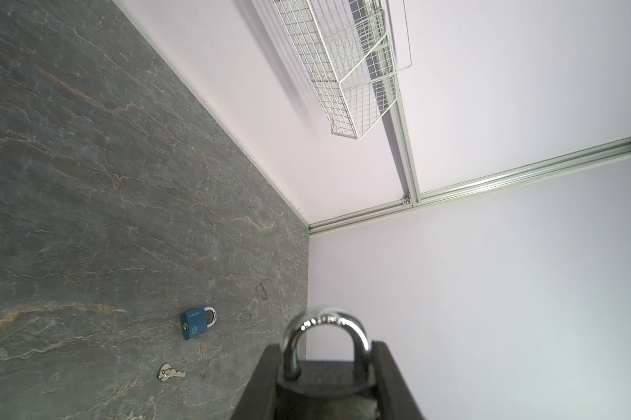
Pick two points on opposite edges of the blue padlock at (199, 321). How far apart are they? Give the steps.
Real span ≈ 6.3 cm
Opposite edges: (181, 327), (216, 317)
Apparent span = √((216 - 181)² + (327 - 317)²) = 36 px
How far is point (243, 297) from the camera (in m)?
0.523
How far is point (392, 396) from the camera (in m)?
0.069
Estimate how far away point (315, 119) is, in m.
0.623
